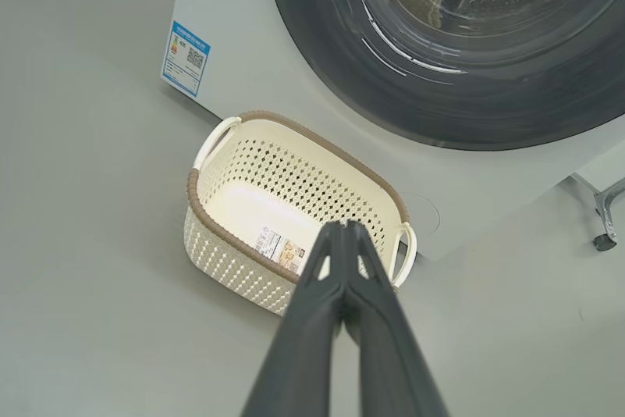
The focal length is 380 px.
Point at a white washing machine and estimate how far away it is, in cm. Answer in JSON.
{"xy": [473, 36], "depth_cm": 49.3}
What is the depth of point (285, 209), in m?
0.643
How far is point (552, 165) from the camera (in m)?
0.519
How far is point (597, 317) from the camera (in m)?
0.947
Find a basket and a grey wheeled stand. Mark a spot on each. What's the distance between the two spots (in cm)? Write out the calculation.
Basket: pixel (275, 183), depth ≈ 63.2 cm
Grey wheeled stand: pixel (605, 241), depth ≈ 115.8 cm
Gap across the image ≈ 93.8 cm
Depth gap = 115.8 - 63.2 = 52.6 cm
Straight-line distance = √(gap across the image² + depth gap²) = √(93.8² + 52.6²) = 107.5 cm
